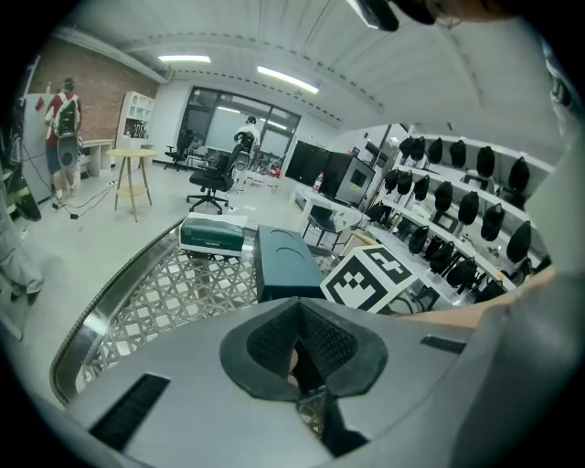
1. Where along the depth axis is the surface at [175, 299], counting from the camera? In metres, please. No need to be exact. Tell me briefly.
0.2m or so.
2. Between the surface at [175, 299] and the surface at [371, 155], what's the distance? In metres, please. No need to be exact. Tell me briefly.
Roughly 6.0m.
3. Please verify whether the lens is less than 0.42m from the surface at [217, 235].
Yes.
4. What's the depth of the surface at [220, 124] in this frame? In metres, please. No need to be exact. Tell me briefly.
3.2m.
